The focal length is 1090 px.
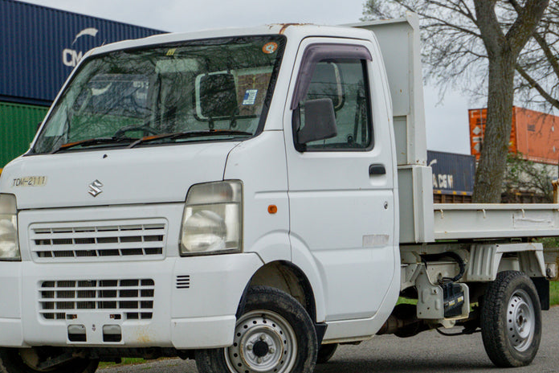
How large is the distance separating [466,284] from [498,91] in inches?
440

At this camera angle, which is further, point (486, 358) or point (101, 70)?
point (486, 358)

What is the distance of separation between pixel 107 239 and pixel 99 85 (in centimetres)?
133

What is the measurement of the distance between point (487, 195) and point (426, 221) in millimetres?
11832

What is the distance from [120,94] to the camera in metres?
7.40

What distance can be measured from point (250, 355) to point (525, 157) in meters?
30.7

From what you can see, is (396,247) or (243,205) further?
(396,247)

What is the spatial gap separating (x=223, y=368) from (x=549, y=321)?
7.56 meters

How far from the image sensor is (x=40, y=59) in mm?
26200

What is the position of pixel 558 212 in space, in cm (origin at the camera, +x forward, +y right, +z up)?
(994, 251, -24)

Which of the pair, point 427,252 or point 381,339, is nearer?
point 427,252

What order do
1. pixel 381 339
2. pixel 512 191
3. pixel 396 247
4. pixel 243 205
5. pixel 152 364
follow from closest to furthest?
pixel 243 205 → pixel 396 247 → pixel 152 364 → pixel 381 339 → pixel 512 191

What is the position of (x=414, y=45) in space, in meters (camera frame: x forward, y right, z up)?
(8.39, 1.03, 1.08)

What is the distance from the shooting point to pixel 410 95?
822cm

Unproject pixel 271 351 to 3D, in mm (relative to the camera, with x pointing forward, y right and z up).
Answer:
(6837, -53, -1035)

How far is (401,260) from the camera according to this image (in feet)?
27.7

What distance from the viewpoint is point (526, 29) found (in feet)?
65.1

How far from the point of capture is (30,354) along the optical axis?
24.5 feet

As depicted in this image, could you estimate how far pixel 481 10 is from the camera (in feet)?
64.5

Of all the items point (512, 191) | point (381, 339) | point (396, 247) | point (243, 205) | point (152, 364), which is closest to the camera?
point (243, 205)

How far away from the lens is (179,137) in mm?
6906

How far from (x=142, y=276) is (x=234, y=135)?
3.43ft

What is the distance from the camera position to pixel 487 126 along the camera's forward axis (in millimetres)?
19908
